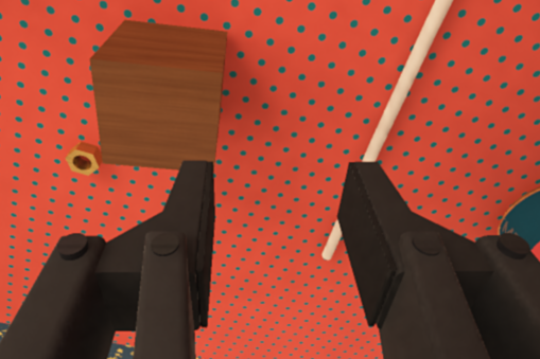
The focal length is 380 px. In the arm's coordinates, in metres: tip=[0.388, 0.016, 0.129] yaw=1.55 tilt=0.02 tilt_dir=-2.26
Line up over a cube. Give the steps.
Cube: at (158, 94)
Spot straight below the gripper: (265, 69)
Error right in the image ≈ -0.034 m
Error up in the image ≈ 0.008 m, ignoring height (the point only appears below the landing spot because of the viewpoint)
Image right, in the arm's axes = (cos(yaw), sin(yaw)) = (cos(1.55), sin(1.55)) = (0.021, 1.000)
Image up, in the arm's axes = (-sin(yaw), cos(yaw)) = (-1.000, 0.021)
Move = error right * image right + error up * image up = -0.034 * (0.021, 1.000) + 0.008 * (-1.000, 0.021) = (-0.009, -0.034) m
Goal = tip + move = (0.388, 0.016) + (-0.009, -0.034) = (0.379, -0.018) m
Length of the move = sqrt((-0.009)^2 + (-0.034)^2) = 0.035 m
Lined up before the move (within 0.02 m)? 0.035 >= 0.02, so no
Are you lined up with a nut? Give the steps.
Nut: at (82, 163)
Spot straight below the gripper: (265, 69)
Error right in the image ≈ -0.082 m
Error up in the image ≈ -0.047 m
Image right, in the arm's axes = (cos(yaw), sin(yaw)) = (cos(1.55), sin(1.55)) = (0.021, 1.000)
Image up, in the arm's axes = (-sin(yaw), cos(yaw)) = (-1.000, 0.021)
Move = error right * image right + error up * image up = -0.082 * (0.021, 1.000) + (-0.047) * (-1.000, 0.021) = (0.045, -0.083) m
Goal = tip + move = (0.388, 0.016) + (0.045, -0.083) = (0.433, -0.067) m
Length of the move = sqrt(0.045^2 + (-0.083)^2) = 0.094 m
Lined up (within 0.02 m)? 0.094 >= 0.02, so no
